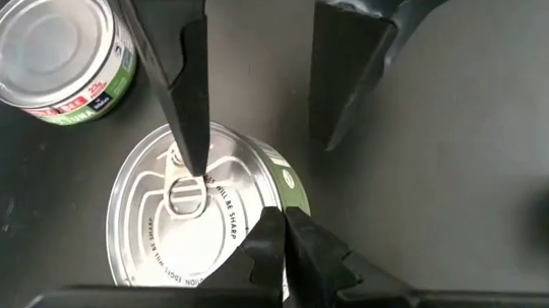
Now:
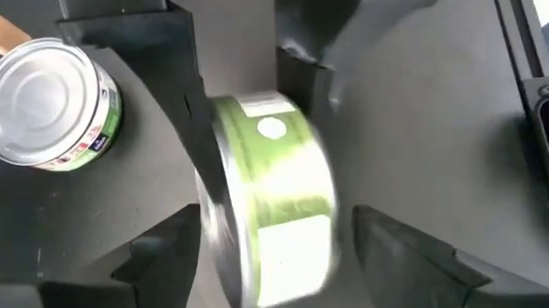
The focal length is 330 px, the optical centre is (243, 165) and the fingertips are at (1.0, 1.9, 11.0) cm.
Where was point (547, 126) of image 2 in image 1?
out of view
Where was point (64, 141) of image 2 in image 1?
[62, 91]
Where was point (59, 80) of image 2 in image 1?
[75, 27]
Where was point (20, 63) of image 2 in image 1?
[41, 1]
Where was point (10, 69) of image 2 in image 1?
[29, 4]
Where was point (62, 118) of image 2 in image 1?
[66, 66]
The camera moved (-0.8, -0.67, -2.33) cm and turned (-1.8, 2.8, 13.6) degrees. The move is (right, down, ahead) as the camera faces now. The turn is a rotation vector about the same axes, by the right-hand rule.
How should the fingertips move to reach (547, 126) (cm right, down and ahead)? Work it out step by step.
Match in image 1: out of view, so can't triangulate
Depth ≈ 18.4 cm
Right of the camera ≈ 17.2 cm
Down from the camera ≈ -2.2 cm
Offset = (right, down, depth) − fingertips = (17.2, -2.2, 18.4) − (1.0, 1.9, 11.0) = (16.2, -4.1, 7.4) cm
Between the fingers? no
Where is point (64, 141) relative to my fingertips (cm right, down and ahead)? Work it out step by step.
Match in image 1: (62, 91)
Lens distortion: small
With the camera's turn undone = (62, 91) rotated by (1.8, -2.8, -13.6) degrees = (25, 126)
Shift in x = 25 − 64 = -39 px
Pixels from centre = 25 − 243 = -218 px
Depth = (focal length × move right − pixels from centre × move ahead) / shift = (330 × (-0.8) − (-218) × (-2.33)) / (-39) = (-264 − 507.94) / (-39) = -771.94 / (-39) = 19.8 cm
Right of the camera = (x − centre x) × depth / focal length = (64 − 243) × 19.8 / 330 = -10.7 cm
Down from the camera = (y − centre y) × depth / focal length = (141 − 165) × 19.8 / 330 = -1.4 cm
Offset = (right, down, depth) − fingertips = (-10.7, -1.4, 19.8) − (1.0, 1.9, 11.0) = (-11.7, -3.3, 8.8) cm
Between the fingers? no
